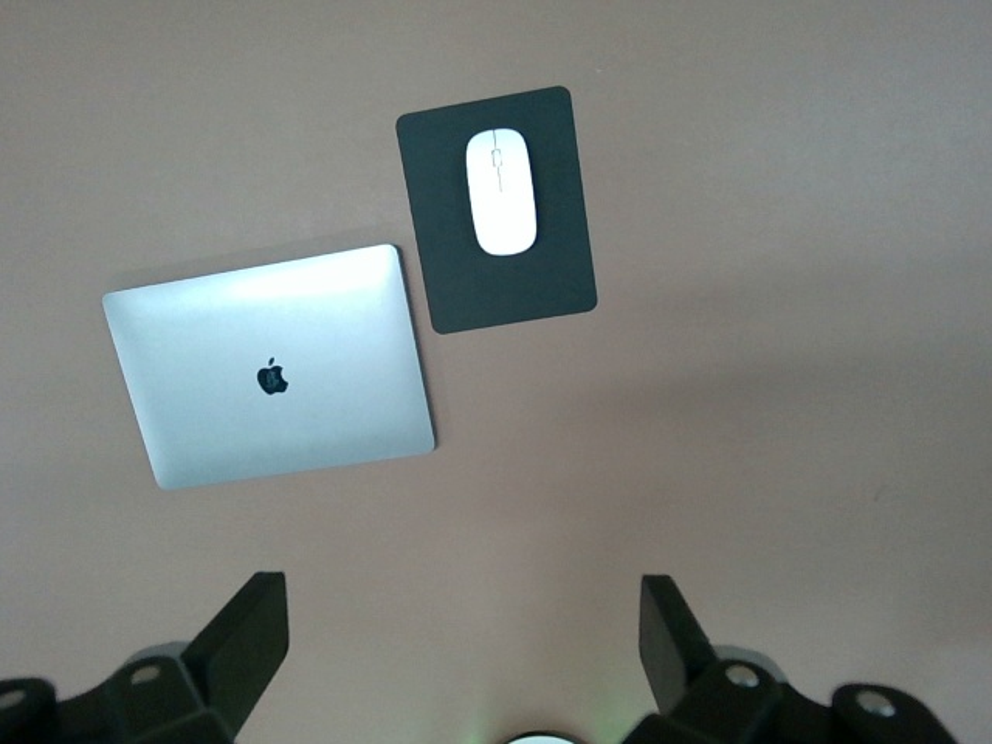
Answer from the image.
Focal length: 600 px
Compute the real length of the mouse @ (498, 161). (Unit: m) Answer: Approximately 0.11 meters.
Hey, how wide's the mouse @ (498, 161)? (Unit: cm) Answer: Approximately 6 centimeters.
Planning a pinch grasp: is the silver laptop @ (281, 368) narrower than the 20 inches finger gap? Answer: Yep.
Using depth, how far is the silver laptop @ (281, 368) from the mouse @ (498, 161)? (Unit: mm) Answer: Approximately 294 millimeters.
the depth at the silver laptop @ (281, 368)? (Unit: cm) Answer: Approximately 61 centimeters.
